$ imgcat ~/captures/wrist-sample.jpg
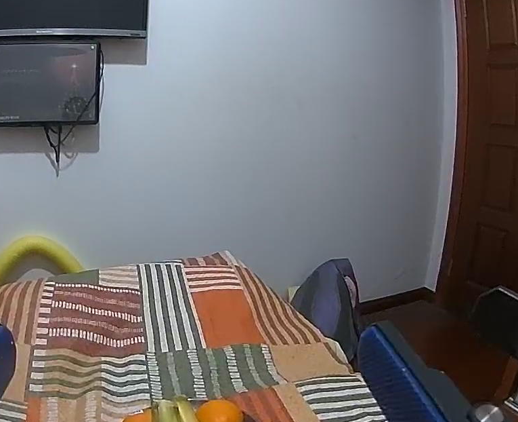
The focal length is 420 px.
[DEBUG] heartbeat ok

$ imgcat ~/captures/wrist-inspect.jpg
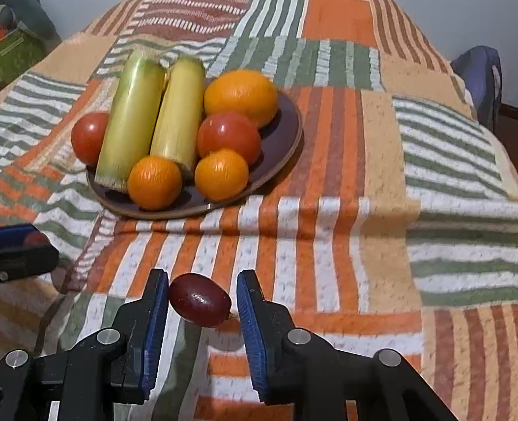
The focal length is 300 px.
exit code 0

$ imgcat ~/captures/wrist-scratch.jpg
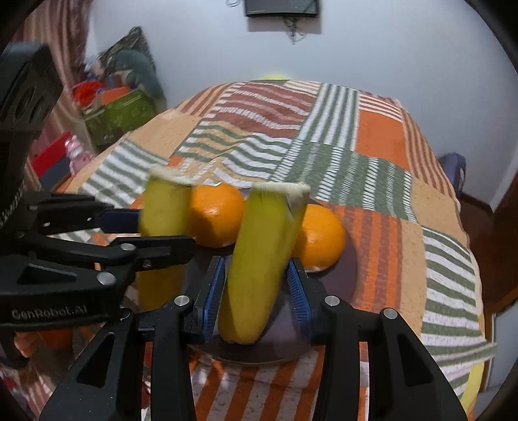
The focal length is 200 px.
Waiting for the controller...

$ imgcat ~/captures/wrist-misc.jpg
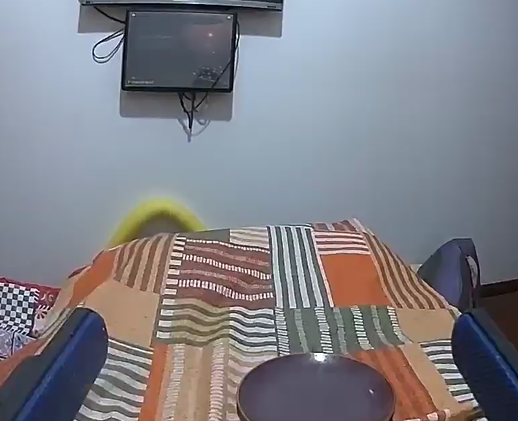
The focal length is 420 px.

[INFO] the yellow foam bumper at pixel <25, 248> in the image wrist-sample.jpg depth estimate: 132 cm.
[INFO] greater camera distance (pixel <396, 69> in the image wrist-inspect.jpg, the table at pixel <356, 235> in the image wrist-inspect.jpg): Pixel <396, 69> in the image wrist-inspect.jpg.
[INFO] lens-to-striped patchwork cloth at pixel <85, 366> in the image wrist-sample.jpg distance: 60 cm.
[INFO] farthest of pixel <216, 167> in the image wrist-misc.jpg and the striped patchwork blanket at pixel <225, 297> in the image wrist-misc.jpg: Pixel <216, 167> in the image wrist-misc.jpg.
